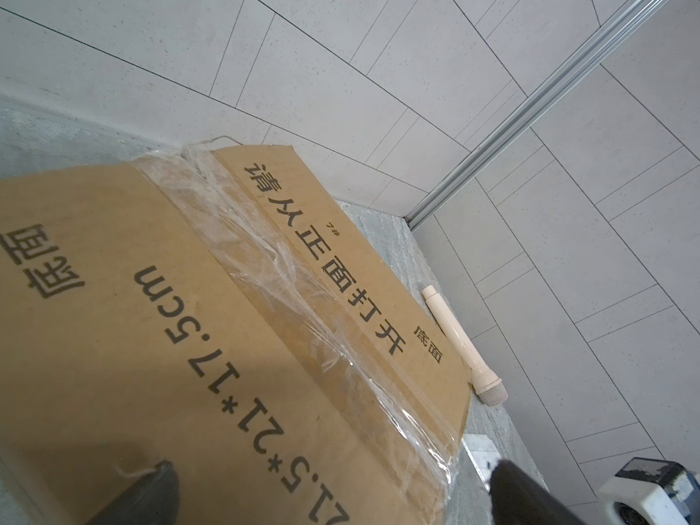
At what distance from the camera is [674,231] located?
21.88 inches

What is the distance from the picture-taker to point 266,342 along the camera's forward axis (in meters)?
0.133

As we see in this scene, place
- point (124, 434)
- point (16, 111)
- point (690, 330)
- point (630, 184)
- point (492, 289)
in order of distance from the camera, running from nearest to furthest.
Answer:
point (124, 434) < point (16, 111) < point (690, 330) < point (630, 184) < point (492, 289)

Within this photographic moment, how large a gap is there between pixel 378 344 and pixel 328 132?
1.489 ft

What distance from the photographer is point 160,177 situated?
153 millimetres

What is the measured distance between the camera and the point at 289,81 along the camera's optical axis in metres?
0.474

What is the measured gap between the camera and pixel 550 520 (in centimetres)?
6.6

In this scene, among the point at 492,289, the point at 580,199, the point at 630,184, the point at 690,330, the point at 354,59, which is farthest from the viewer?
the point at 492,289

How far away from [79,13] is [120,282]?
37.4 centimetres

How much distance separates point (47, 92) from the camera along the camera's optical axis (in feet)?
1.185

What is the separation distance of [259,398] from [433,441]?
0.111m

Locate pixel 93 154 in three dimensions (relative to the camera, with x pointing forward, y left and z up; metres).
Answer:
(0.360, 0.290, 0.113)

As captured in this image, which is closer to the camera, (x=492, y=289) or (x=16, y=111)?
(x=16, y=111)

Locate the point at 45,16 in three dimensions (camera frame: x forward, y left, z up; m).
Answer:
(0.320, 0.297, 0.224)

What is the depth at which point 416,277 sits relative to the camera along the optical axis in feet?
2.277

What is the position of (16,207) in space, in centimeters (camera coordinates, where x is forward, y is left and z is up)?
(10.6, 11.4, 1.7)

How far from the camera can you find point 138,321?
0.106m

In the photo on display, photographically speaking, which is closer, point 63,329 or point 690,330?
point 63,329

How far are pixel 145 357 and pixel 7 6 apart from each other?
1.344 ft

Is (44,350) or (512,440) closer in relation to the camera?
(44,350)

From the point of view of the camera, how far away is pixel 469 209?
2.597ft

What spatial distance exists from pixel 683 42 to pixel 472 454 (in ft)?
2.283

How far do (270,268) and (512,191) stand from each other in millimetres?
704
